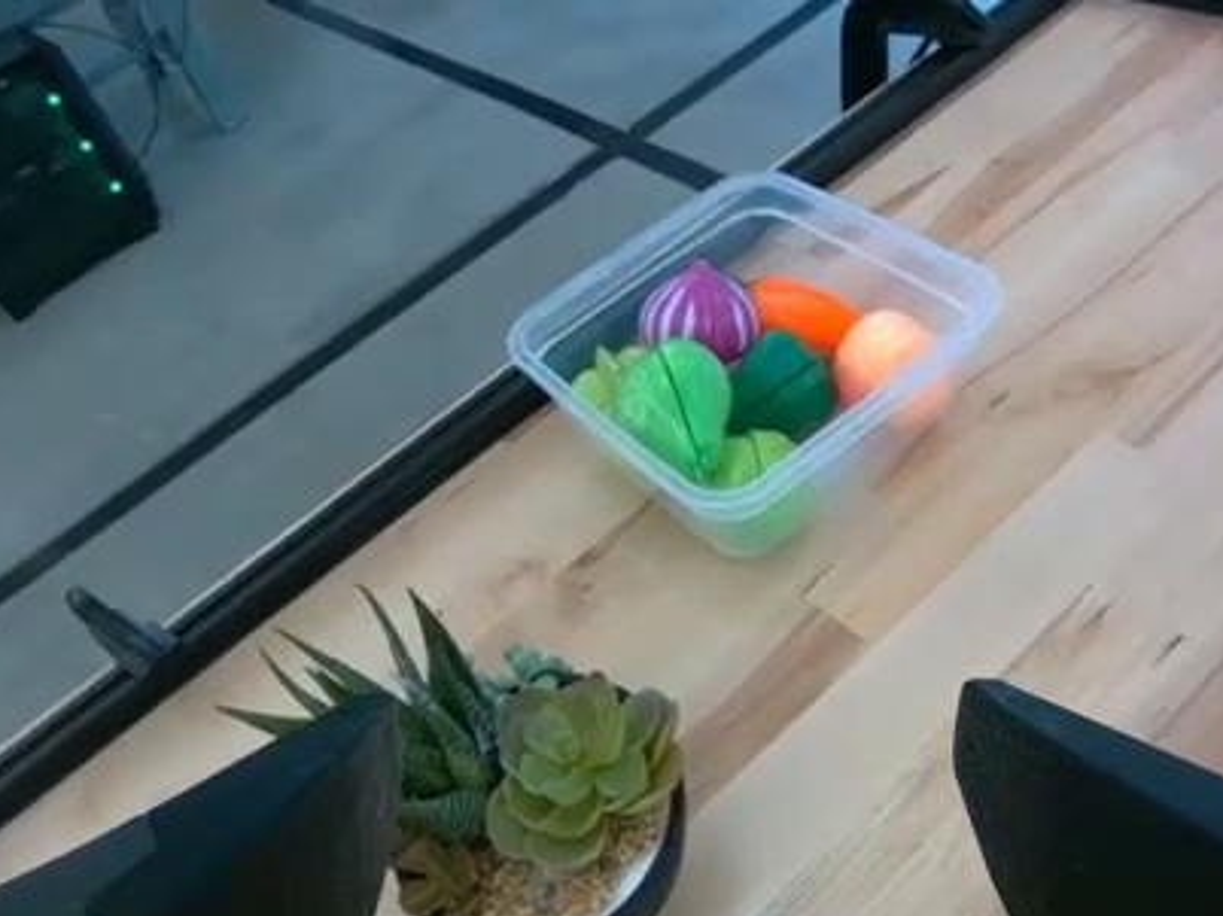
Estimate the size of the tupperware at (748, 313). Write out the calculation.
Actual size ≈ 16.5 cm
Endpoints: (658, 223), (893, 458)
Size in the image = √((893 - 658)² + (458 - 223)²) = 332 px
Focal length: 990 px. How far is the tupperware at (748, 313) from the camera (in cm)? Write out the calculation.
Distance = focal length · actual size / size in the image = 990 · 16.5 / 332 = 49.2 cm
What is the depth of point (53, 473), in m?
2.095
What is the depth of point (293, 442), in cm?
194.0
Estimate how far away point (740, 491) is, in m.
0.378
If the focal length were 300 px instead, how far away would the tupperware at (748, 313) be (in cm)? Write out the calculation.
Distance = focal length · actual size / size in the image = 300 · 16.5 / 332 = 14.9 cm
